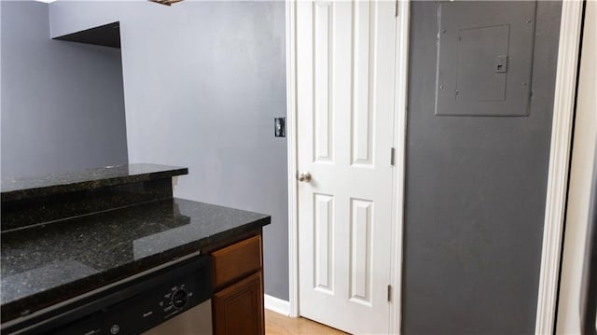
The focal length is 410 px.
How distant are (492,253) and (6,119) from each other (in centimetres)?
425

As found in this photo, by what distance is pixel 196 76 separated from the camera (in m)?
2.85

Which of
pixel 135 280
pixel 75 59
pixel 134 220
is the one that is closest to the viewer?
pixel 135 280

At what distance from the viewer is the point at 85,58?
4.30 meters

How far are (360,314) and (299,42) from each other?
5.21 ft

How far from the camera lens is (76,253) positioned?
1079 millimetres

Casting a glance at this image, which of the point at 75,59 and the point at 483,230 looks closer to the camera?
the point at 483,230

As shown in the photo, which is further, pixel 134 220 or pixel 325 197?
pixel 325 197

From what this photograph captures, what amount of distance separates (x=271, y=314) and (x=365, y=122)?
1378 mm

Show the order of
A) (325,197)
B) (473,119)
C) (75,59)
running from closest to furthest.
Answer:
1. (473,119)
2. (325,197)
3. (75,59)

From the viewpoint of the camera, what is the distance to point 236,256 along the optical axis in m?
1.33

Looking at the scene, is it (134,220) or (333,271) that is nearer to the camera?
(134,220)

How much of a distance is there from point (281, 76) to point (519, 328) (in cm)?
178

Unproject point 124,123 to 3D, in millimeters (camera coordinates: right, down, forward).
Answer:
(-2012, -507, 4684)

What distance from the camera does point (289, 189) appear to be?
247cm

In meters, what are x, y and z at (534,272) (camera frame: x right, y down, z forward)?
(1.02, 0.45, 1.75)

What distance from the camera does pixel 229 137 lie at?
2727 mm

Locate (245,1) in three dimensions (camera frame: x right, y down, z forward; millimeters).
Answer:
(-326, -1026, 2504)

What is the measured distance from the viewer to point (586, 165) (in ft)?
5.24

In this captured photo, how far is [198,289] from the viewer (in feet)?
3.93

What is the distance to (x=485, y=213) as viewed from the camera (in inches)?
72.6

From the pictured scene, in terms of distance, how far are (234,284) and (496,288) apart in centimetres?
124

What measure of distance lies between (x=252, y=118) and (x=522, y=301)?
1764 millimetres
